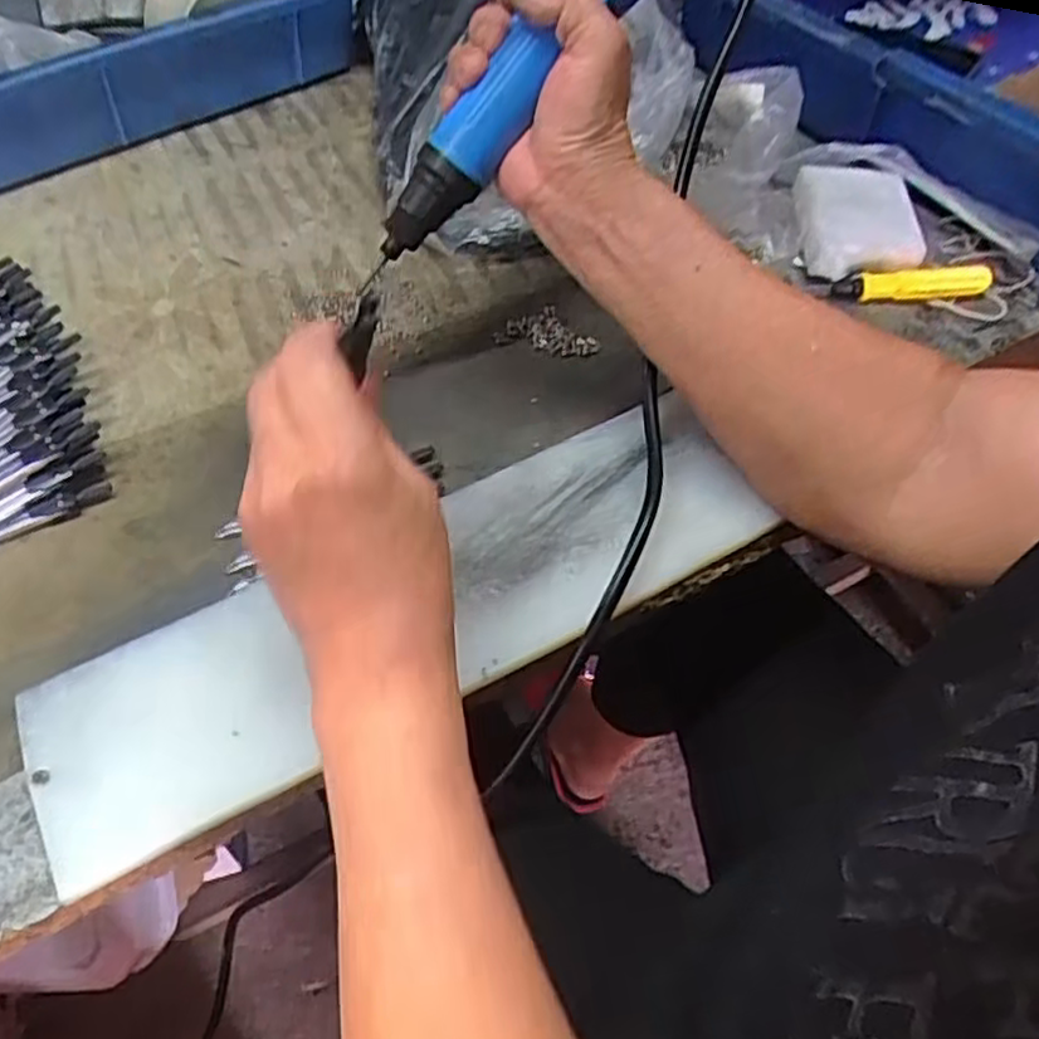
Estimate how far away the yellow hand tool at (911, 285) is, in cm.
48.2
